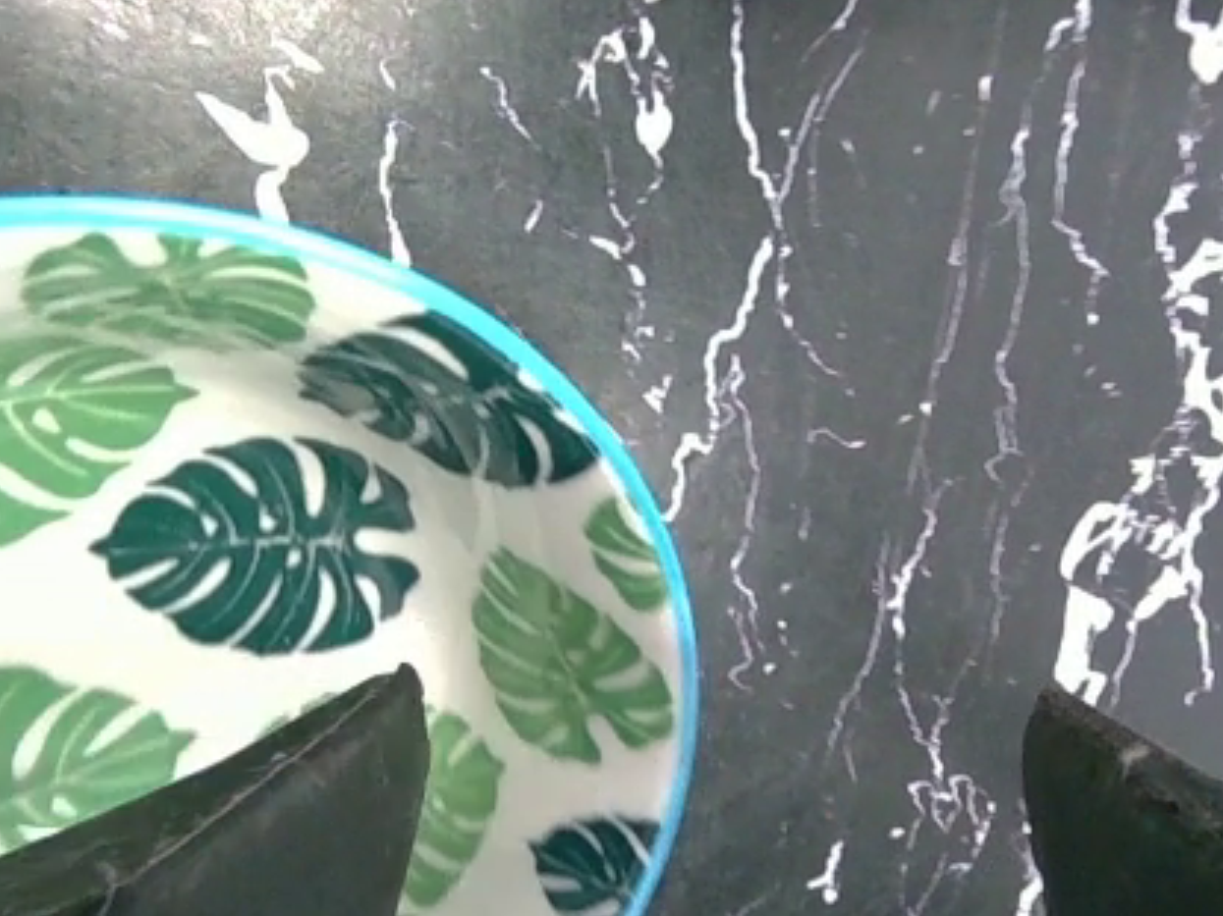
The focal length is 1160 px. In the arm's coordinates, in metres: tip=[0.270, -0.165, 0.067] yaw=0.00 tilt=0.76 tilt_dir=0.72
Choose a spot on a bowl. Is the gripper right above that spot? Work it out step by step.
Bowl: at (169, 469)
Spot straight below the gripper: (535, 569)
Error right in the picture ≈ -0.052 m
Error up in the picture ≈ 0.030 m
Picture right, in the arm's axes = (cos(yaw), sin(yaw)) = (cos(0.00), sin(0.00)) = (1.000, 0.000)
Picture up, in the arm's axes = (-sin(yaw), cos(yaw)) = (0.000, 1.000)
Move = error right × picture right + error up × picture up = -0.052 × (1.000, 0.000) + 0.030 × (0.000, 1.000) = (-0.052, 0.030) m
Goal = tip + move = (0.270, -0.165) + (-0.052, 0.030) = (0.218, -0.135) m
Distance to move = √((-0.052)² + 0.030²) = 0.060 m
Lined up (within 0.02 m)? 0.060 ≥ 0.02, so no
